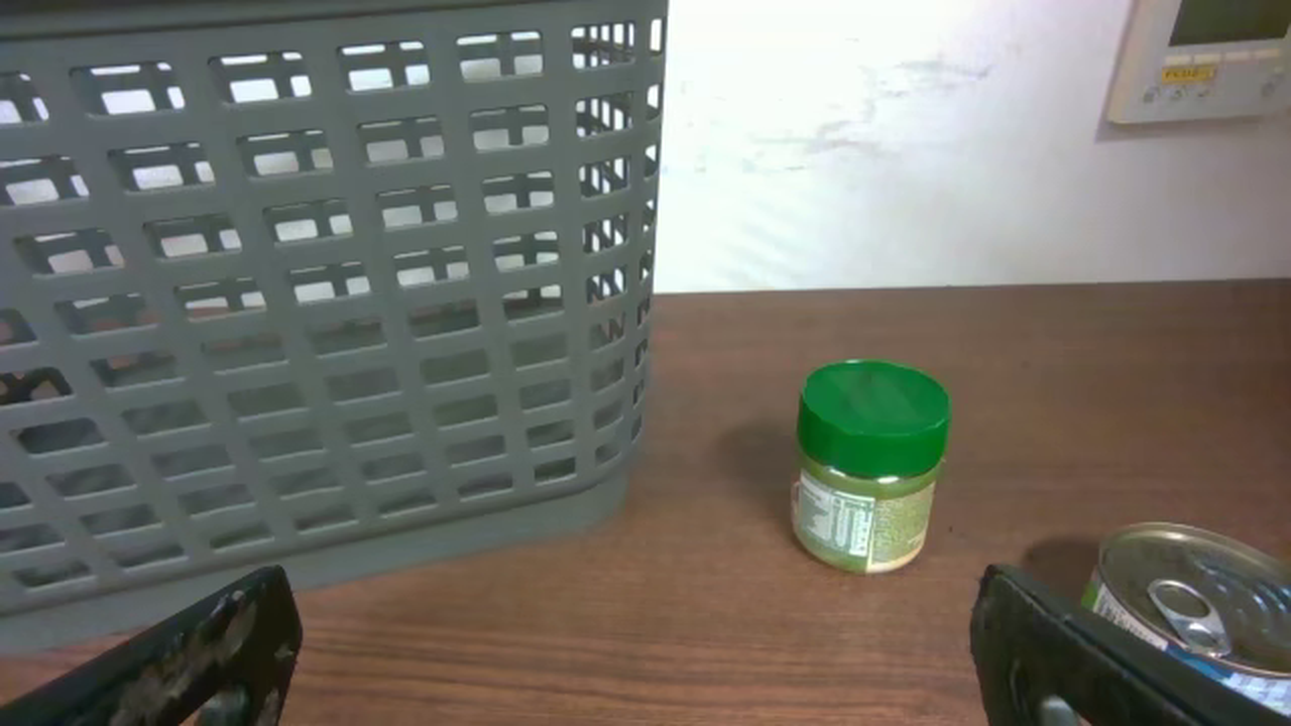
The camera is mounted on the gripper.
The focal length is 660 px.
Along whichever side is longest, how long is the jar, in meters? 0.101
For my lab report, what is the width of the jar, in meters? 0.058
distance from camera to the jar, in meters? 0.295
